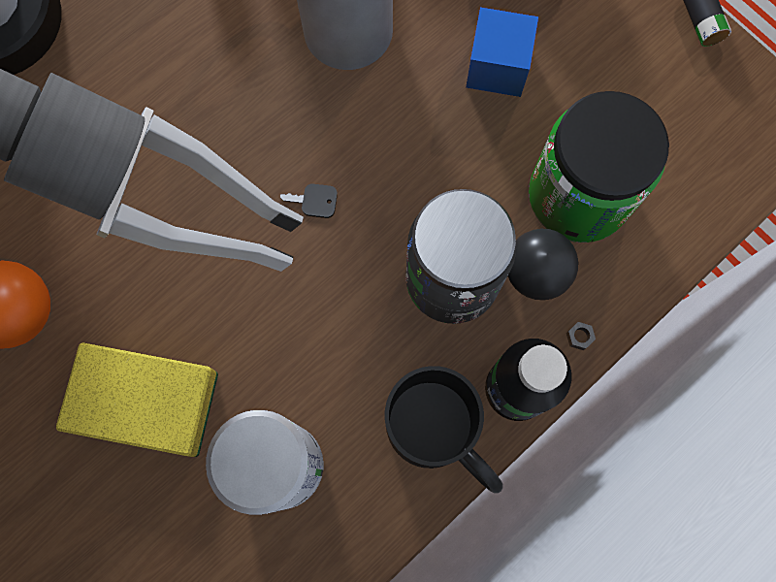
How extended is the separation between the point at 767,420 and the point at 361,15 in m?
0.430

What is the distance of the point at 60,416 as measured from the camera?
620mm

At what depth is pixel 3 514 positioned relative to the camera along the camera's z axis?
0.632 m

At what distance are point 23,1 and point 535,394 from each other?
0.541 meters

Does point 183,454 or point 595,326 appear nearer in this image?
point 183,454

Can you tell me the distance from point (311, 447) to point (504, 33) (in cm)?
36.9

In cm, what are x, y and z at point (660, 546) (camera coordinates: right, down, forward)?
(11.5, 10.8, 34.2)

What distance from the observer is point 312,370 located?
25.80 inches

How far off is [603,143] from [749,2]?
1.440 m

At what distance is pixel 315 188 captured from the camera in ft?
2.255

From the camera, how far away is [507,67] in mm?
665

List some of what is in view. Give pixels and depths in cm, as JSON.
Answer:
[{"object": "block", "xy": [501, 51], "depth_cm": 66.6}, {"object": "sponge", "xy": [138, 400], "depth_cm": 62.2}]

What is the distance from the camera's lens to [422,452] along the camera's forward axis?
0.636 meters

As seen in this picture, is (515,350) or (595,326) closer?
(515,350)

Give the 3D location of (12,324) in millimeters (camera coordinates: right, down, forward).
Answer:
(-283, 25, 613)

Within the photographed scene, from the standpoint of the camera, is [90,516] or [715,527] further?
[90,516]

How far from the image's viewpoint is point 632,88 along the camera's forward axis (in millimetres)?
710

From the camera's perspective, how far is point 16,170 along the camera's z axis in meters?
0.479
